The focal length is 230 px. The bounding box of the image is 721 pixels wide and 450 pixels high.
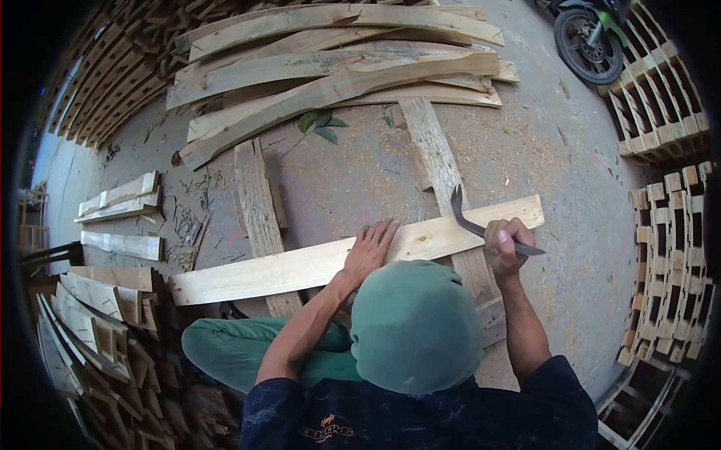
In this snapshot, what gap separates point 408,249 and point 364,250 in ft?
0.367

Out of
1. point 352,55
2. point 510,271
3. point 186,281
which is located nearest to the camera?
point 510,271

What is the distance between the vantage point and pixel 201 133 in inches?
23.39

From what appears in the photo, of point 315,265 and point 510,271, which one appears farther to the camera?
point 315,265

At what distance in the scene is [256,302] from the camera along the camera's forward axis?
68.3 centimetres

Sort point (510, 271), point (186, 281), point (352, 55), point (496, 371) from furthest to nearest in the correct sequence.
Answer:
point (496, 371)
point (352, 55)
point (186, 281)
point (510, 271)

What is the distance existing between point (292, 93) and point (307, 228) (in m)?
0.415

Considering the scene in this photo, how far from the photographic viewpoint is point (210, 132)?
0.584 meters

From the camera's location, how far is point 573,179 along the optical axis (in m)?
0.730

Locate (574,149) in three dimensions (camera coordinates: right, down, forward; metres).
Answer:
(0.993, -0.376, 0.747)

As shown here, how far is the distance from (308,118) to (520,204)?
2.329 feet

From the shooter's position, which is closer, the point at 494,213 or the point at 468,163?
the point at 494,213

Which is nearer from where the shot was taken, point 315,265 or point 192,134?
point 315,265

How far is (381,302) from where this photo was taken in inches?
6.71

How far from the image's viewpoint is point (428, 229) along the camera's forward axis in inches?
21.82

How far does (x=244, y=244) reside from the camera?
2.106 ft

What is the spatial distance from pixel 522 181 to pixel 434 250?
489 mm

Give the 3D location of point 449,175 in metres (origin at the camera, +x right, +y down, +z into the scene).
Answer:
(0.214, -0.138, 0.593)

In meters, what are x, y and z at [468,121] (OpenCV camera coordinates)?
(0.352, -0.376, 0.716)

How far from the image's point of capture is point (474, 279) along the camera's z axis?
57.9cm

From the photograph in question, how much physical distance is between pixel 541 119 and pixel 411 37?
2.192 feet

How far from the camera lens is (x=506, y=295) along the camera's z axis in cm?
33.2

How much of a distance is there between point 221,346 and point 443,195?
0.626 m
